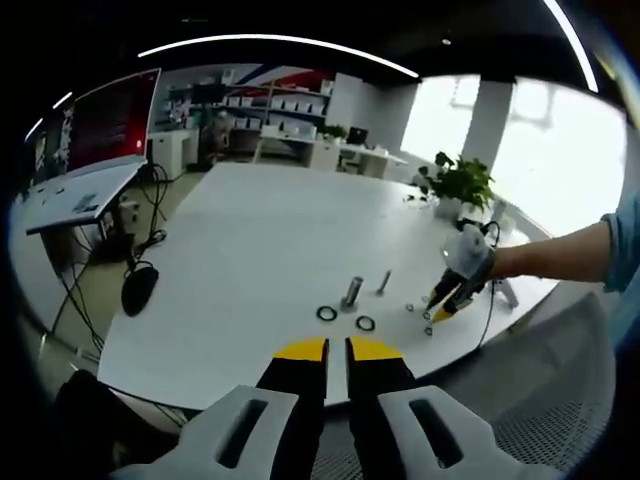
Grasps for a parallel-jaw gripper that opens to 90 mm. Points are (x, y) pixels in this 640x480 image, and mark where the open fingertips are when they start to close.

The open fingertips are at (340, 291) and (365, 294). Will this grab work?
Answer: Yes

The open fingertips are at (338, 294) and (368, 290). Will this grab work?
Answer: Yes

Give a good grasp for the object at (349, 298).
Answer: [[336, 288], [369, 295]]

